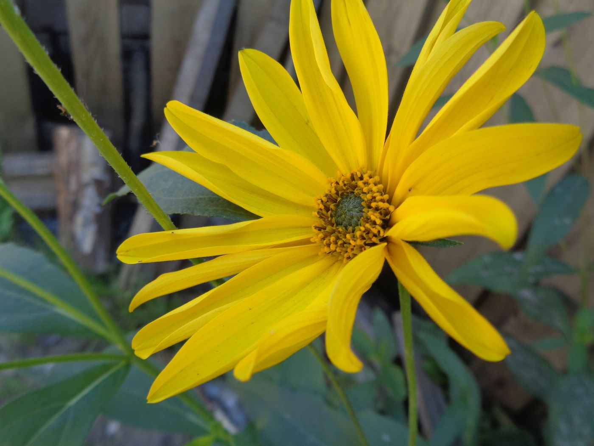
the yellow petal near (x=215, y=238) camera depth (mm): 114
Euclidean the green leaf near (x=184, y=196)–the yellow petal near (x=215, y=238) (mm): 11
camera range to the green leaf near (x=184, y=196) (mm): 117
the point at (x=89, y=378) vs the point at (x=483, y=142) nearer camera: point at (x=483, y=142)
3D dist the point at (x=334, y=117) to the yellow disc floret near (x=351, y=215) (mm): 20
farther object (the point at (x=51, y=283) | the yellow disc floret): point at (x=51, y=283)
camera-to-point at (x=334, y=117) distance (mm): 119
